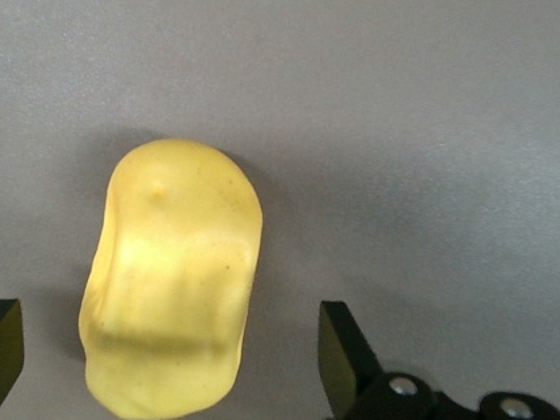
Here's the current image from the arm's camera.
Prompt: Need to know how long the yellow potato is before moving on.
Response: about 3.1 in

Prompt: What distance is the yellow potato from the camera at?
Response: about 5.7 in

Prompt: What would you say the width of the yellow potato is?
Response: about 1.8 in

